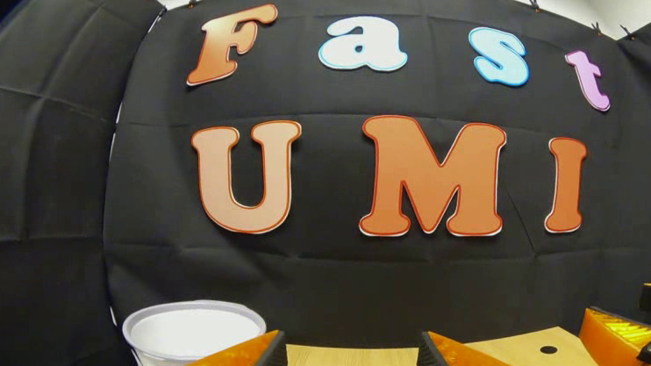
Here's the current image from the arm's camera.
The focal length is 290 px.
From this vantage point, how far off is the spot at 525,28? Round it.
66 cm
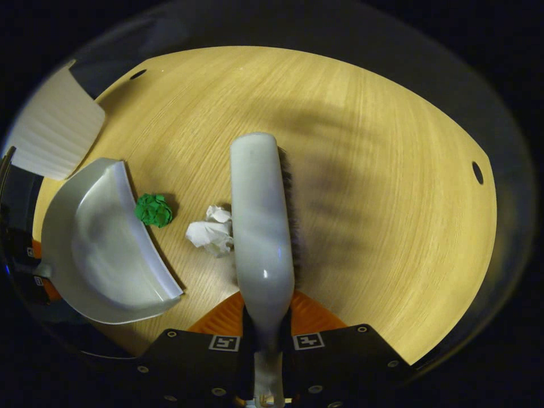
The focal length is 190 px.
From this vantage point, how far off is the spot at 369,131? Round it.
16 cm
